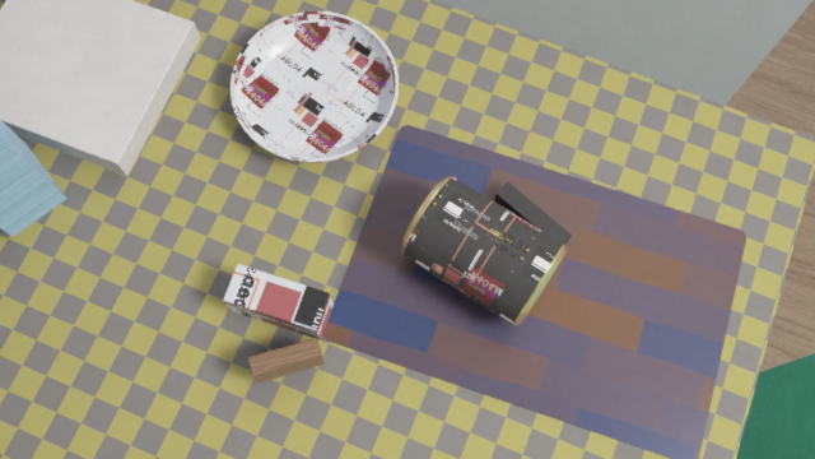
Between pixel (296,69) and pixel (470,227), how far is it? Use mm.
235 mm.
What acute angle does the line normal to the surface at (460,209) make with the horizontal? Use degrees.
80°.
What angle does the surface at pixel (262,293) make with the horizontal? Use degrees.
0°.
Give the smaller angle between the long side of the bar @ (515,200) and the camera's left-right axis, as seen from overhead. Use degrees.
42°.
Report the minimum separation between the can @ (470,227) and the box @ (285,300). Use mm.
65 mm.
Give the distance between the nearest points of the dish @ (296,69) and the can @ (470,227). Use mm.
74 mm.
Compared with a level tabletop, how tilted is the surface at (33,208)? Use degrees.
90°.
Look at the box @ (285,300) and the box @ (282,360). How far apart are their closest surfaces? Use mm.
5 mm.
